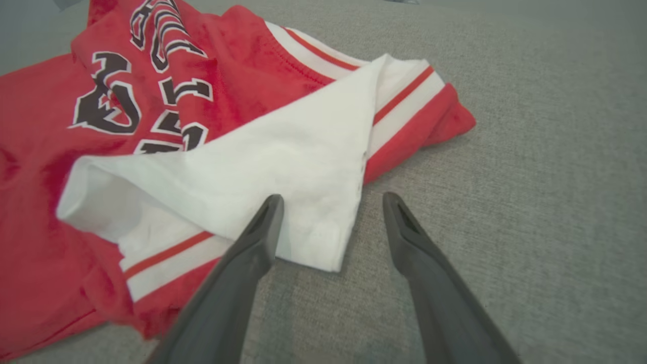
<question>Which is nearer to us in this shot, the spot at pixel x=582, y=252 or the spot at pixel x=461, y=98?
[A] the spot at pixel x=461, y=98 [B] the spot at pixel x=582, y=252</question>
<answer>B</answer>
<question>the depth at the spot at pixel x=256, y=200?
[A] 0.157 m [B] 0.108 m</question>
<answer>B</answer>
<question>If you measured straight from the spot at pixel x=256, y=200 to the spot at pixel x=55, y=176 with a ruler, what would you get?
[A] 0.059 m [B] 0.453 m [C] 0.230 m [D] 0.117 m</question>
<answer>D</answer>
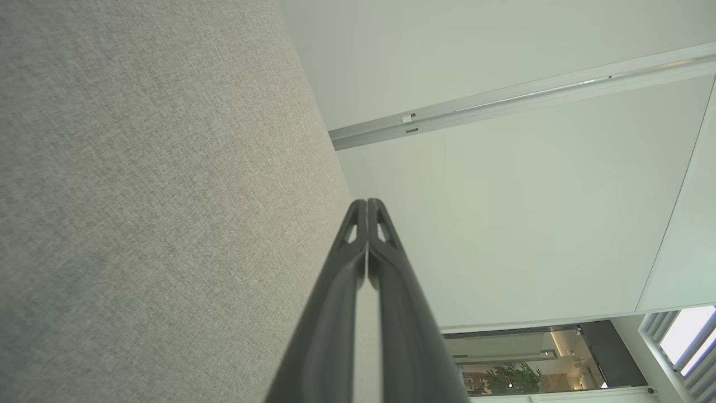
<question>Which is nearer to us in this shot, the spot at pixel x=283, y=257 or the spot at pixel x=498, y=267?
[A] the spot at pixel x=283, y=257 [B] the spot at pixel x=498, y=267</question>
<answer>A</answer>
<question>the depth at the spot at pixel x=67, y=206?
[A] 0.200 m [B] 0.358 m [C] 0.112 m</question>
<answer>C</answer>
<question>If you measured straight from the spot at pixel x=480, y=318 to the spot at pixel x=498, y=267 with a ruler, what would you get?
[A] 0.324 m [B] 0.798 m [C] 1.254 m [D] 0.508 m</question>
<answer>A</answer>
